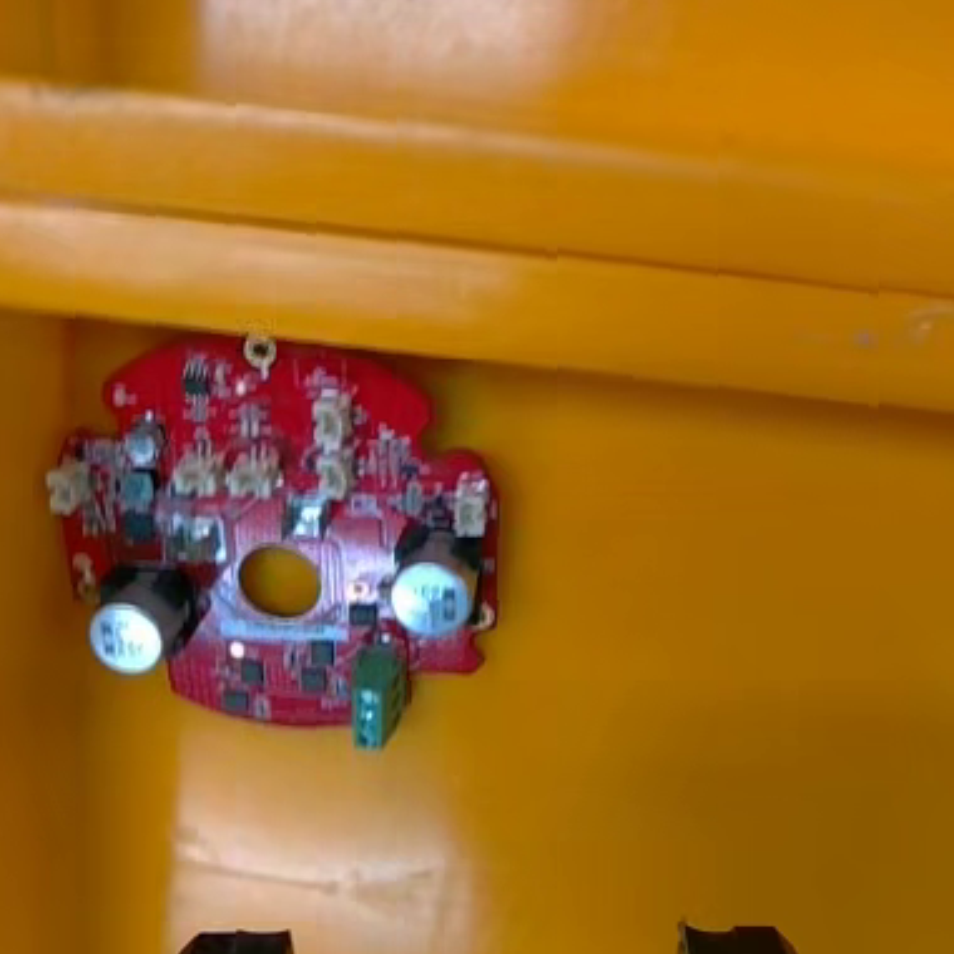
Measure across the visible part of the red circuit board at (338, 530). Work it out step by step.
True size ≈ 9.2 cm
Opposite edges: (64, 530), (495, 530)
Size in the image = 495 − 64 = 431 px
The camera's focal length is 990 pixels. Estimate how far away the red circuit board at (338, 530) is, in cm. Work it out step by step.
Depth = focal length × true size / size in the image = 990 × 9.2 / 431 = 21.1 cm
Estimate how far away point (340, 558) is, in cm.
20.5
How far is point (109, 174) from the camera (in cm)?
13.4
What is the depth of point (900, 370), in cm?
13.0
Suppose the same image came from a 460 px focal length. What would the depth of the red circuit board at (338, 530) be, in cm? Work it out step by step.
Depth = focal length × true size / size in the image = 460 × 9.2 / 431 = 9.8 cm
